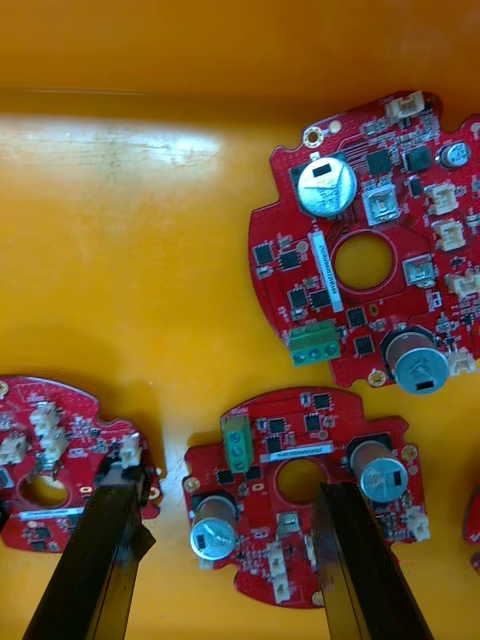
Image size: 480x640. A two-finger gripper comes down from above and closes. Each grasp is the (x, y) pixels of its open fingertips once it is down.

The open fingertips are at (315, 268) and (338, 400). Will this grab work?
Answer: Yes

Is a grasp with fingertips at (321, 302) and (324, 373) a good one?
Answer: Yes

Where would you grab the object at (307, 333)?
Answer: [[307, 296], [318, 380]]

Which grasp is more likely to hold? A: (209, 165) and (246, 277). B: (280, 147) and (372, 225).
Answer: B

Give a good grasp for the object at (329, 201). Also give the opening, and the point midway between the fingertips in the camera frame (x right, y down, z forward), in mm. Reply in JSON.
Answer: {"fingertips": [[304, 126], [341, 246]], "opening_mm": 38, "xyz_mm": [29, -37, 120]}

